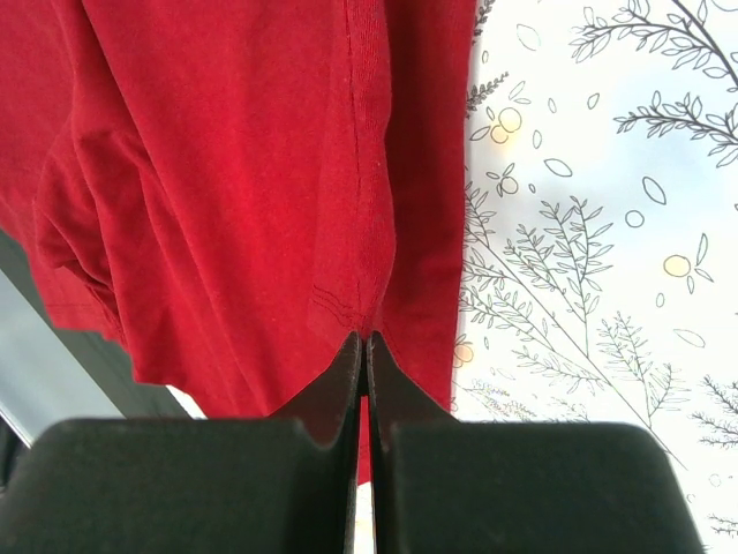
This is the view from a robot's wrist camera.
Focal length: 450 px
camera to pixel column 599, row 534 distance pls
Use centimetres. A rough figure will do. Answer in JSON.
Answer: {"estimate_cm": 3}
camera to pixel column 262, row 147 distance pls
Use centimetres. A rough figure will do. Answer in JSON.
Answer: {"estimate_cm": 22}
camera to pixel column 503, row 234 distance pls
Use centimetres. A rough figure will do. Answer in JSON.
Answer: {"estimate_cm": 18}
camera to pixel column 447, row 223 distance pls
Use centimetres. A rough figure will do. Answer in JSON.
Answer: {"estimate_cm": 19}
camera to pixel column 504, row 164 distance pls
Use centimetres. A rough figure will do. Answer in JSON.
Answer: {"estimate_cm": 17}
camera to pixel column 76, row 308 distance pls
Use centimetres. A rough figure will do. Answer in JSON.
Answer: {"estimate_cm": 40}
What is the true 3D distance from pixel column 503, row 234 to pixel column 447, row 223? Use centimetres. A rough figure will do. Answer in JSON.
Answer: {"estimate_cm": 2}
